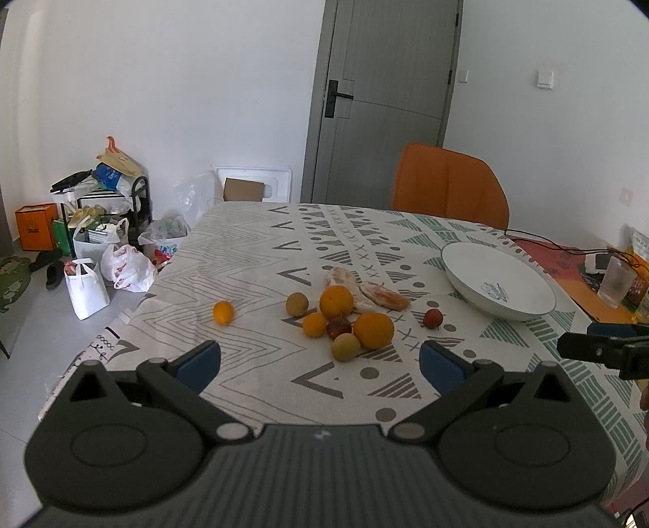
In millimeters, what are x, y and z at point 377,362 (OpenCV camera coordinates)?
(54, 90, 288)

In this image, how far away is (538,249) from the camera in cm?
67.3

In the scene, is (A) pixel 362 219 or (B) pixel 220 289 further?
(A) pixel 362 219

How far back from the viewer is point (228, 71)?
55.08 inches

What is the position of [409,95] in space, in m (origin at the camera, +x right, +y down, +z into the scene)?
(0.545, -1.103, 1.598)

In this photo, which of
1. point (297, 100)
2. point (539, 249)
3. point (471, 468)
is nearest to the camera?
point (471, 468)

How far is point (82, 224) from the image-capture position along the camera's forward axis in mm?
1339

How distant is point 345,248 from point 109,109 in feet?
6.26

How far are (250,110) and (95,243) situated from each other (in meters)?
1.16

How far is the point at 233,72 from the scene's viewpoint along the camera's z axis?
1.41 meters

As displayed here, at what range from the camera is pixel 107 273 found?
1305 mm

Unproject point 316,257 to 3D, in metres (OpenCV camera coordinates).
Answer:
(-0.009, -0.022, 0.449)

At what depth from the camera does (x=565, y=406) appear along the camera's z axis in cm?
5.5

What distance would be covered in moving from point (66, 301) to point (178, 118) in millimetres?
1260

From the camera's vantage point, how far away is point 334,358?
28.6 centimetres

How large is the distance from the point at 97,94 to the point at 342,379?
2.15m

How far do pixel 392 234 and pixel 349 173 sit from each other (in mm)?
1381

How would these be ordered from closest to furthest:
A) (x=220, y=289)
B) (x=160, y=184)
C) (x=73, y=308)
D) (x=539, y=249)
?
(x=220, y=289) → (x=539, y=249) → (x=73, y=308) → (x=160, y=184)

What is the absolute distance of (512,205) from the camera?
1.20 meters

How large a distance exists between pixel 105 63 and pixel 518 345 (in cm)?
230.1

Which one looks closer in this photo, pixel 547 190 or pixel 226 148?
pixel 547 190

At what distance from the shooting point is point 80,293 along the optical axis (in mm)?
1093

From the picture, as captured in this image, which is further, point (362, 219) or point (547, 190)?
point (547, 190)
